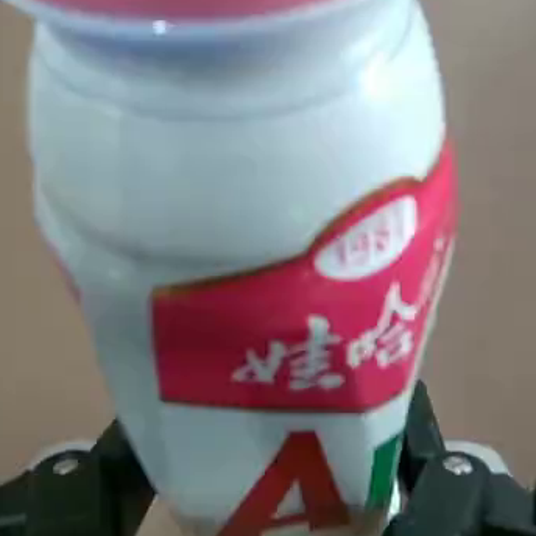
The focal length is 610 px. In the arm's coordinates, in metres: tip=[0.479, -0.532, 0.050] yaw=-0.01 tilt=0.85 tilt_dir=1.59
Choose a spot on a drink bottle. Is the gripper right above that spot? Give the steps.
Drink bottle: pixel (245, 217)
Where the gripper would land: (298, 471)
Offset right in the image ~ 0.007 m (measured in the arm's xy plane; from this camera angle, the point appears left of the landing spot)
Offset up in the image ~ -0.028 m (measured in the arm's xy plane; from this camera angle, the point appears above the landing spot)
Image right, in the arm's axes = (cos(yaw), sin(yaw)) = (cos(-0.01), sin(-0.01)) = (1.000, -0.010)
Image up, in the arm's axes = (-sin(yaw), cos(yaw)) = (0.010, 1.000)
Move = offset right * image right + offset up * image up = 0.007 * (1.000, -0.010) + (-0.028) * (0.010, 1.000) = (0.007, -0.028) m
Target = tip + move = (0.479, -0.532) + (0.007, -0.028) = (0.486, -0.560) m
Length of the move = sqrt(0.007**2 + (-0.028)**2) = 0.029 m
Lined up (within 0.02 m)? 0.029 >= 0.02, so no
